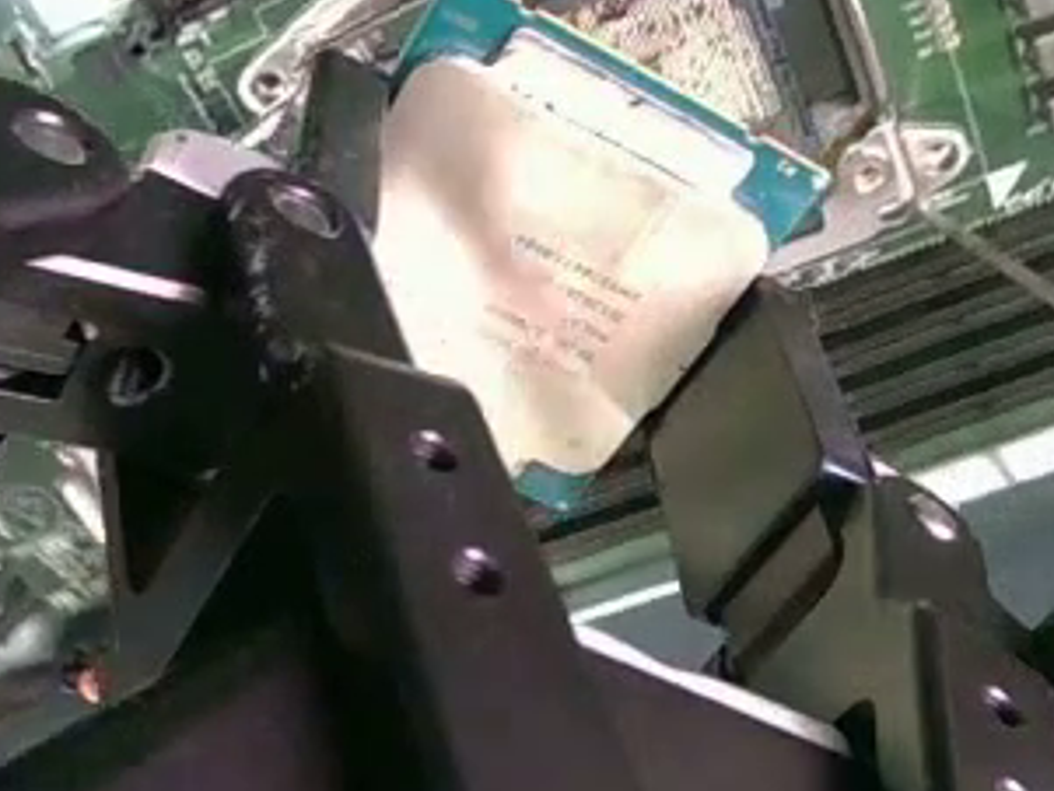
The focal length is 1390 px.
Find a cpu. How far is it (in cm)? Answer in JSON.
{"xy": [572, 253], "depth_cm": 14.2}
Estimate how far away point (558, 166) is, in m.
0.14
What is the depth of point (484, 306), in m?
0.14
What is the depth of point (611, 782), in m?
0.07
